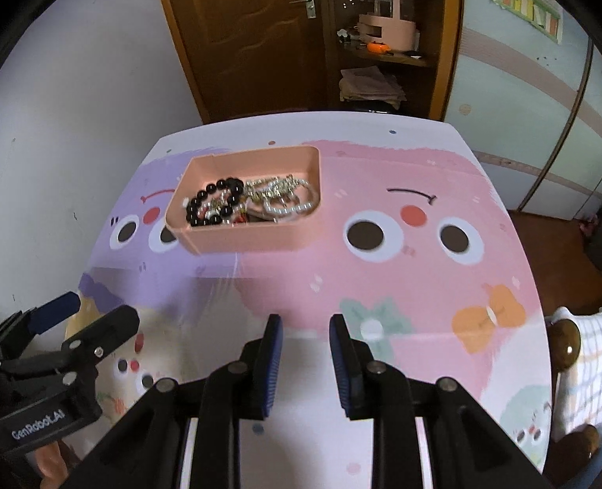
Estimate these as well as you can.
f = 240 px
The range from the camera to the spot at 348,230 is 0.264m.
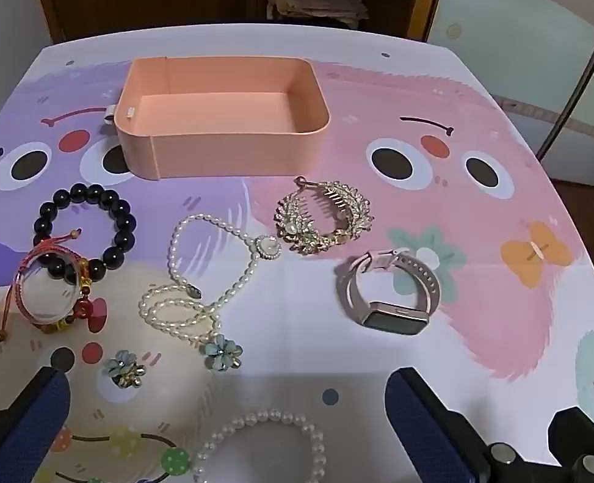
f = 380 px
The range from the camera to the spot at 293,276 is 0.260m.
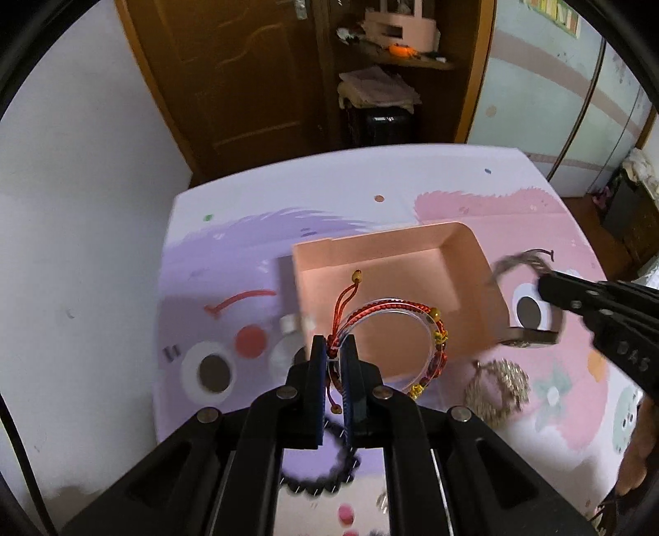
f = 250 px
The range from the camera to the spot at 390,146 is 0.354m.
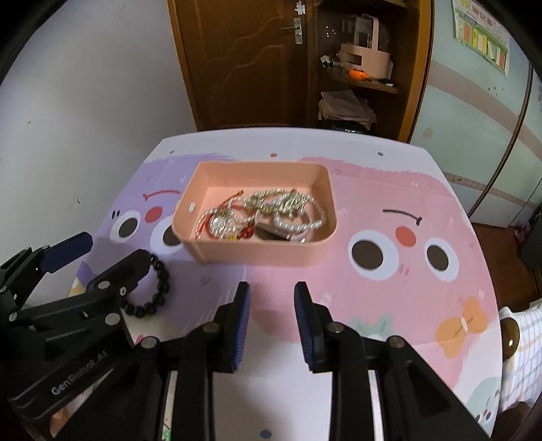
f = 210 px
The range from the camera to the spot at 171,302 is 0.204m.
